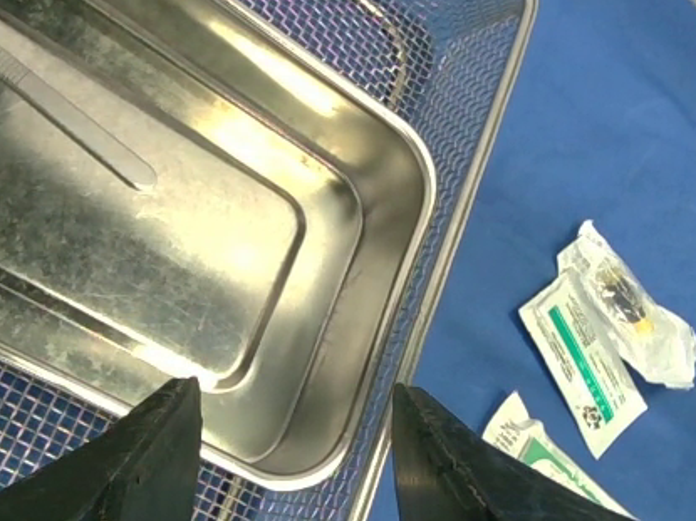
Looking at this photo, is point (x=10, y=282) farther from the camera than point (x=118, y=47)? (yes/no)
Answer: No.
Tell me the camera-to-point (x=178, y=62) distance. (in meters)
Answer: Depth: 0.304 m.
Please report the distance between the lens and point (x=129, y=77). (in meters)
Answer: The camera is 0.292 m from point (x=129, y=77).
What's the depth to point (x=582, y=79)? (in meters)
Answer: Roughly 0.460 m from the viewpoint.
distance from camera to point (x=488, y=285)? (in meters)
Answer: Somewhere near 0.376 m.
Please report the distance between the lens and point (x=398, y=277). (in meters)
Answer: Depth: 0.283 m.
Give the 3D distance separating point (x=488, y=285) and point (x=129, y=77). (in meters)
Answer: Somewhere around 0.200 m.
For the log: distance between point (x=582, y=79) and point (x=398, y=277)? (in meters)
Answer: Straight line: 0.245 m.
